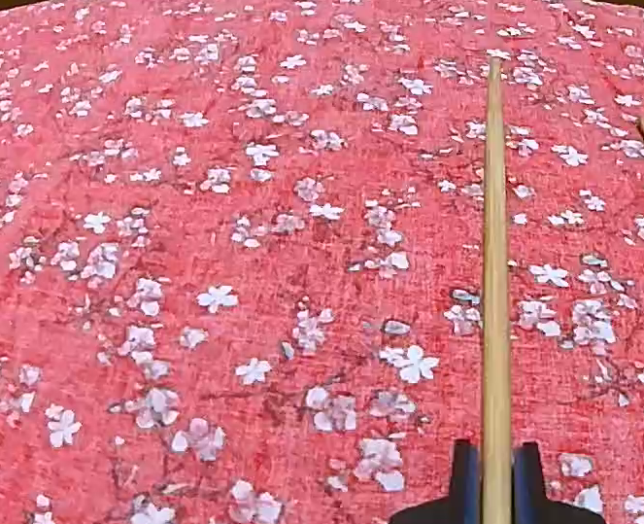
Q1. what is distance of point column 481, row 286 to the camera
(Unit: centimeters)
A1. ~15.5 cm

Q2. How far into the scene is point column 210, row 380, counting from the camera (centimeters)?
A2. ~14.6 cm

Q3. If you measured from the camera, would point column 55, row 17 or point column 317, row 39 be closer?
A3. point column 317, row 39

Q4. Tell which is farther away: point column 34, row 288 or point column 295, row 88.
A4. point column 295, row 88

